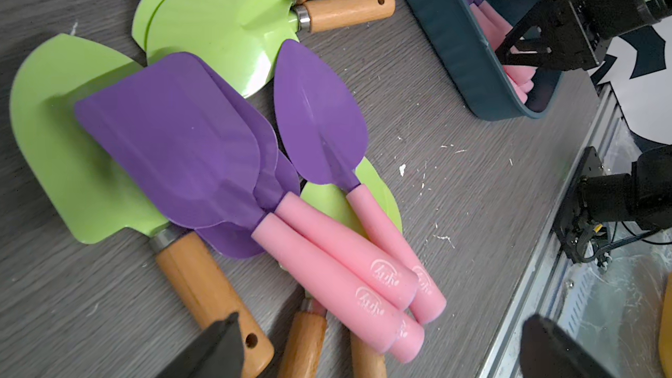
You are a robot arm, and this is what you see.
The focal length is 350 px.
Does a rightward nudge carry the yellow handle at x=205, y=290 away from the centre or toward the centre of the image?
toward the centre
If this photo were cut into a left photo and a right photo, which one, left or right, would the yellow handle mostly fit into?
left
